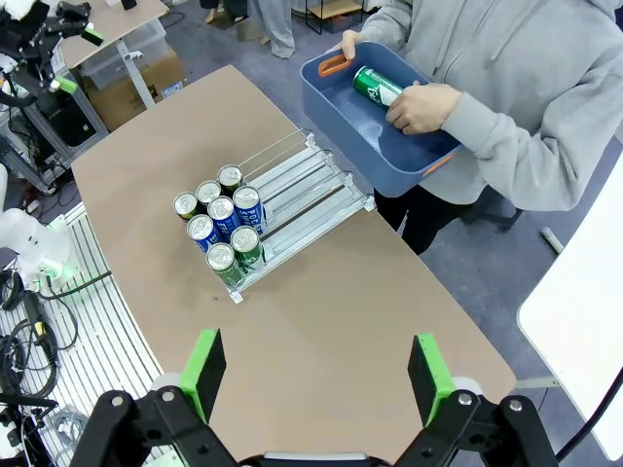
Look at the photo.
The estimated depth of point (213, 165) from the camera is 34 in.
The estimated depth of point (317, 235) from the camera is 30 in.
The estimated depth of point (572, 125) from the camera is 17 in.
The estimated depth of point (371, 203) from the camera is 31 in.
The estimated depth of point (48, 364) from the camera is 30 in.
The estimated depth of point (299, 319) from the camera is 28 in.
